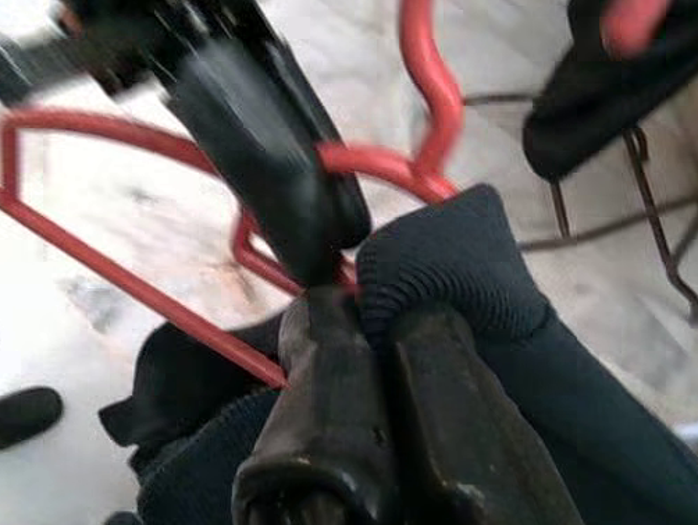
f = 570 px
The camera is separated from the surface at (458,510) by fifty-eight millimetres.
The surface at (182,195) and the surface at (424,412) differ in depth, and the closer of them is the surface at (424,412).
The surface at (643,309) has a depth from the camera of one thousand two hundred twelve millimetres.
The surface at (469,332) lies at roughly eighty millimetres from the camera.
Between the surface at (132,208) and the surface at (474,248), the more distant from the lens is the surface at (132,208).
